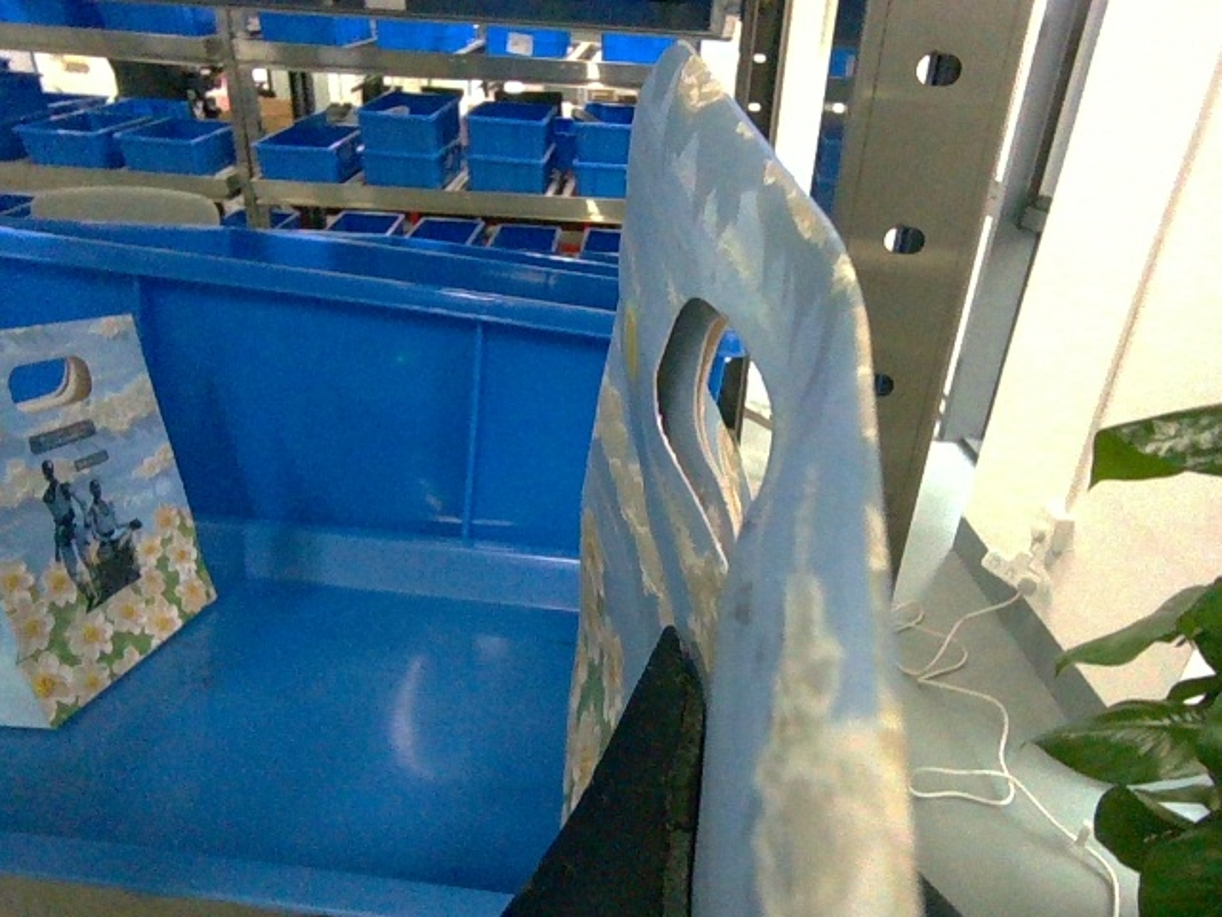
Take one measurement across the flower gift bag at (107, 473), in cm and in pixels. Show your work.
Actual size ~ 17.0 cm
Edges: (107, 318), (107, 684)
Size in the image = 684 - 318 = 366 px
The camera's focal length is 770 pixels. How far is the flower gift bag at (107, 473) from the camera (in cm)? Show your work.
Depth = focal length * actual size / size in the image = 770 * 17.0 / 366 = 35.8 cm
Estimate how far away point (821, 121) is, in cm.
25.5
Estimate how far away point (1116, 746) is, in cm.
92.4
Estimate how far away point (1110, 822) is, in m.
1.02
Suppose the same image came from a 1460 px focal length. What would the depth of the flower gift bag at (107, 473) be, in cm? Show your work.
Depth = focal length * actual size / size in the image = 1460 * 17.0 / 366 = 67.8 cm
